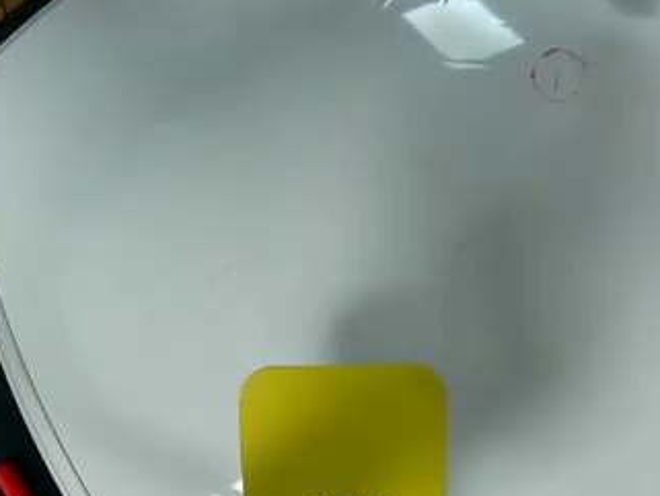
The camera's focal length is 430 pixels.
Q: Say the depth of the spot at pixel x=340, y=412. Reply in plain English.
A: I'd estimate 84 mm.
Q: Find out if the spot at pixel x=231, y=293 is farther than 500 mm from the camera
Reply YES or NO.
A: NO
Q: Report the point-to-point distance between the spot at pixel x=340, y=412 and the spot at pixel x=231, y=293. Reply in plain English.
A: Just about 115 mm.
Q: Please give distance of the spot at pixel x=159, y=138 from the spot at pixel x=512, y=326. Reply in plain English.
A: I get 198 mm.
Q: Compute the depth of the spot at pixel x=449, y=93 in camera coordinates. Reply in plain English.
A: 208 mm.
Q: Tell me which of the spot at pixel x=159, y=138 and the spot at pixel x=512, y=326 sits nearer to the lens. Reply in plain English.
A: Should be the spot at pixel x=512, y=326.
